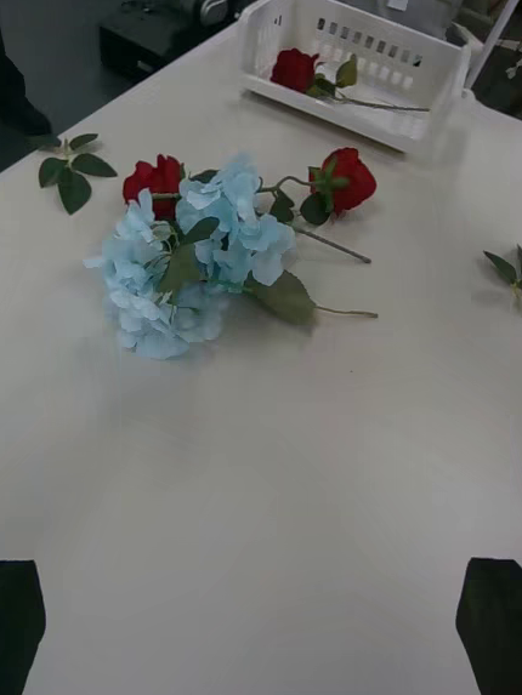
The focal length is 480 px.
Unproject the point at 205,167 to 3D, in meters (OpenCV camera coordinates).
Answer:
(-0.078, -0.254, 0.665)

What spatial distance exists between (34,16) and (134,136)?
8.124 feet

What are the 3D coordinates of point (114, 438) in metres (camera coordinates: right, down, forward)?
(-0.125, 0.078, 0.406)

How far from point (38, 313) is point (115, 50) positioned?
2.265 meters

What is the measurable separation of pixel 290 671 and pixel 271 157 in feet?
2.108

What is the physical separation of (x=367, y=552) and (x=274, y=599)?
0.286ft

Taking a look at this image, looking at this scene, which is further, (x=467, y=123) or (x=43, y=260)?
(x=467, y=123)

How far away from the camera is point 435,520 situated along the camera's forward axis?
16.69 inches

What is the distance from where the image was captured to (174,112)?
73.5cm

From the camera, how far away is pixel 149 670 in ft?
1.041

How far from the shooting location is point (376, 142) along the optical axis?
0.810 metres

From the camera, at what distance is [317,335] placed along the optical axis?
1.714ft

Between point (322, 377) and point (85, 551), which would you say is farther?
point (322, 377)

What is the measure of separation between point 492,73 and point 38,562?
12.661ft

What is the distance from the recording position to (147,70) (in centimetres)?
218.0

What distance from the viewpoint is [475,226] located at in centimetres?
71.7

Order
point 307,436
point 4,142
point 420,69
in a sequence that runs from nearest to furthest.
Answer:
point 307,436, point 420,69, point 4,142

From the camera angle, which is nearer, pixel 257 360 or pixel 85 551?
pixel 85 551

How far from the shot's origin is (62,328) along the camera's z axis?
459 millimetres

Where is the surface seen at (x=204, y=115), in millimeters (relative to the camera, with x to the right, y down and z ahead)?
(-90, -370, 746)

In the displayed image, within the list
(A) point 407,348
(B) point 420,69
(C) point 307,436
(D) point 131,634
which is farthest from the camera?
(B) point 420,69

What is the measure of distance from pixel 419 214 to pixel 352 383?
0.349 meters

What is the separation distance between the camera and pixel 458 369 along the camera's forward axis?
53.7 centimetres
